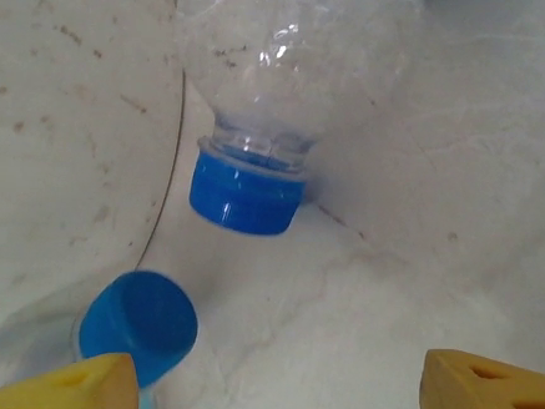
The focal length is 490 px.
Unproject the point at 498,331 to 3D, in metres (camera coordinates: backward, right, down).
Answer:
(-0.114, 0.052, 0.029)

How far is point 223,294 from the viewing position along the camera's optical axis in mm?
165

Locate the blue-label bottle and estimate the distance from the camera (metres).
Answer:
[313,30], 0.106 metres

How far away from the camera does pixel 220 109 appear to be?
4.86 inches

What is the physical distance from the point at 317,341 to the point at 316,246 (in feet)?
0.090

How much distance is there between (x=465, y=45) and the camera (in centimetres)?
12.4

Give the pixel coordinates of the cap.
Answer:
[245,205]

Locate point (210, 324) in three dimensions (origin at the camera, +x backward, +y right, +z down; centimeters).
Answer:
(-16.7, -2.1, 4.1)

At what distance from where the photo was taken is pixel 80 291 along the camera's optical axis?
16.8cm

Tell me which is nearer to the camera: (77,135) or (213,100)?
(213,100)

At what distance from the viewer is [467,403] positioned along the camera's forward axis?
0.243 feet

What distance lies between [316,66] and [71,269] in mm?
107

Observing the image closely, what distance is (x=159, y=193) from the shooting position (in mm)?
180

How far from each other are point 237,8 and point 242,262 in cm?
8.2

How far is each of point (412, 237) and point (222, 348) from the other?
0.075 m

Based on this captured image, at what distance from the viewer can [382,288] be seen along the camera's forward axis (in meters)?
0.132

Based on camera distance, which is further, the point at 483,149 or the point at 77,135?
the point at 77,135

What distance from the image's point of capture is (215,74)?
11.8 cm
